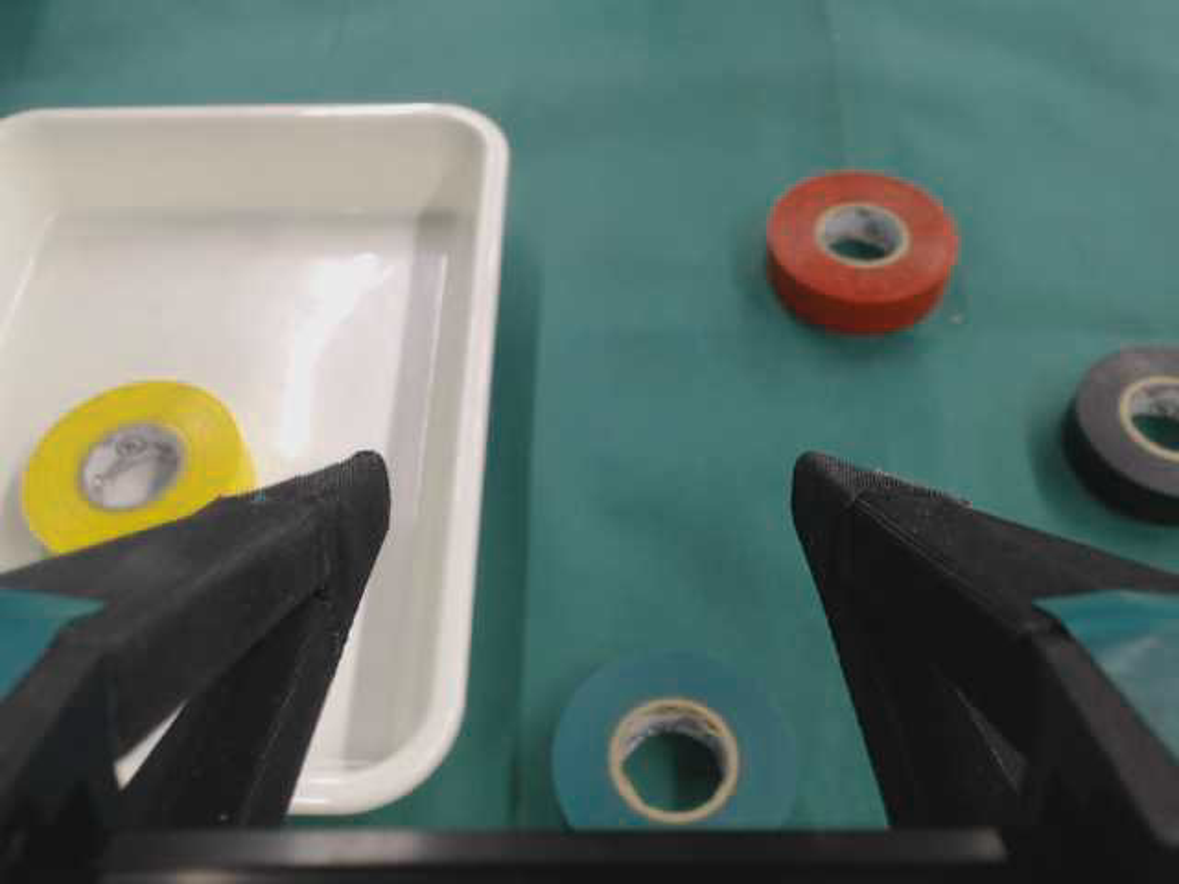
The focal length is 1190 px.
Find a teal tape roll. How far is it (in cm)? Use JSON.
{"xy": [649, 695], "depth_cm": 36.5}
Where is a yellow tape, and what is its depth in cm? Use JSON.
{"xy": [161, 437], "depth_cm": 42.2}
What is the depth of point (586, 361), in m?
0.463
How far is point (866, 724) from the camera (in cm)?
13.7
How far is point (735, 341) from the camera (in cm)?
46.7
